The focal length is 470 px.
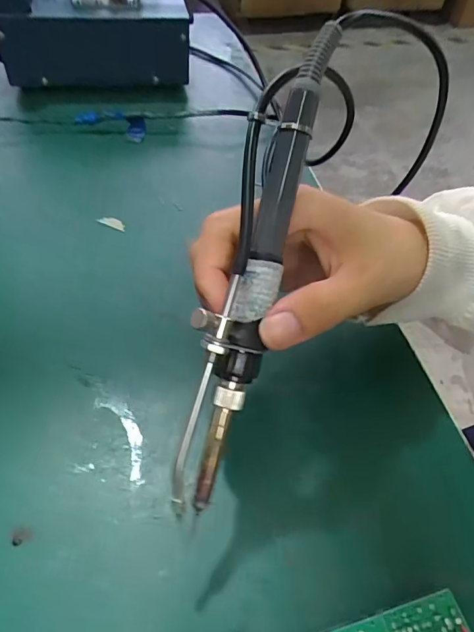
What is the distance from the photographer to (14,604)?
0.689 ft

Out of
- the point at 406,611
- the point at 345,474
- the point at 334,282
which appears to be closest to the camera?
the point at 334,282

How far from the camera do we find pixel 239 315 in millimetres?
184

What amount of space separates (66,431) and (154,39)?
1.102ft

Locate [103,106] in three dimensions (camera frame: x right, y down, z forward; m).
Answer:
(-0.126, -0.196, 0.444)

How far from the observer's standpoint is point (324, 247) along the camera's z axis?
204 millimetres

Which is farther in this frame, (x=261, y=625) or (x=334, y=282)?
(x=261, y=625)

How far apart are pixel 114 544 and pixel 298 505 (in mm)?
93

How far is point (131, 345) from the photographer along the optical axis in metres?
0.292

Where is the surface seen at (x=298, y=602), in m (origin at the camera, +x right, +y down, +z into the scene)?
(0.028, 0.133, 0.219)

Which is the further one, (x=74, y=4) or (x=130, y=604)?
(x=74, y=4)

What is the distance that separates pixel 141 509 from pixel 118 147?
0.322 meters

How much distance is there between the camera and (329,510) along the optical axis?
245 millimetres

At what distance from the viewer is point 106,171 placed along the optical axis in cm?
40.9

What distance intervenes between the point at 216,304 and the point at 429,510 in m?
0.163

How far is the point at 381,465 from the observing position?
262mm

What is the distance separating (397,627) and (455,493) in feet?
0.260

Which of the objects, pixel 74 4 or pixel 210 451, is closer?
pixel 210 451

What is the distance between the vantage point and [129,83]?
45.4 cm

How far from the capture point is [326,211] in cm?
20.3

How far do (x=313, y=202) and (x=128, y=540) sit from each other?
0.180 metres

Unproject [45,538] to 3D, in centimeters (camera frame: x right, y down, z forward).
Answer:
(-9.2, 10.7, 22.7)

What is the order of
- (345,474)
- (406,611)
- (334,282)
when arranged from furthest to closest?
(345,474) → (406,611) → (334,282)
